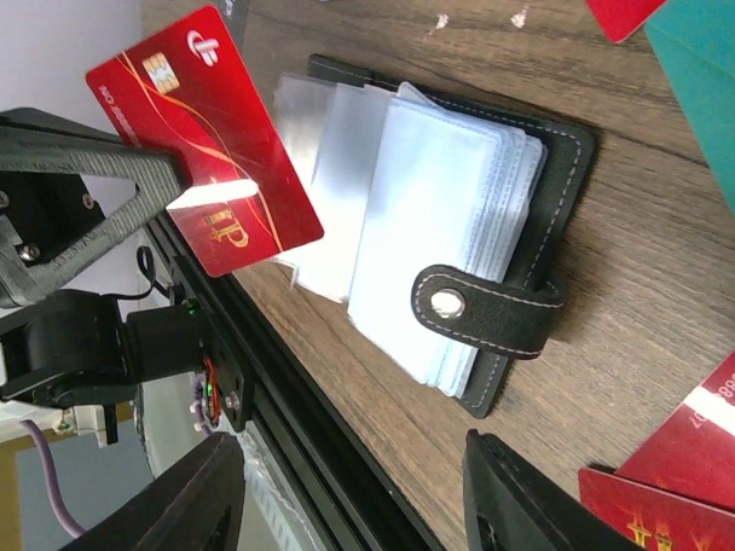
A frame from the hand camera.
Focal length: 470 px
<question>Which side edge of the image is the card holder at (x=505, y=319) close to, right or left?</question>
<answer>Right.</answer>
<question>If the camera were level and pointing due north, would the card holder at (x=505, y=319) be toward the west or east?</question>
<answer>East.</answer>
